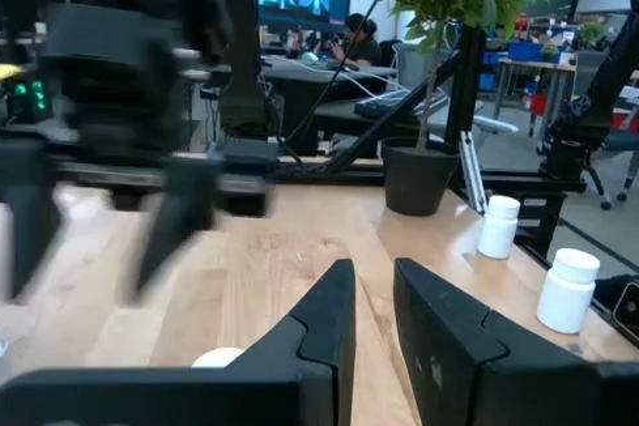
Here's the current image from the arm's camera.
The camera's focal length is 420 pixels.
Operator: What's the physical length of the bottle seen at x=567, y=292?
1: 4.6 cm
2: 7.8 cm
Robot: 2
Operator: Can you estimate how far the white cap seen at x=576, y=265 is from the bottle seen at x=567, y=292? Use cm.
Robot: 2.6 cm
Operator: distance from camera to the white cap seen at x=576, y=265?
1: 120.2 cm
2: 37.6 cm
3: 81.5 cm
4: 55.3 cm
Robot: 2
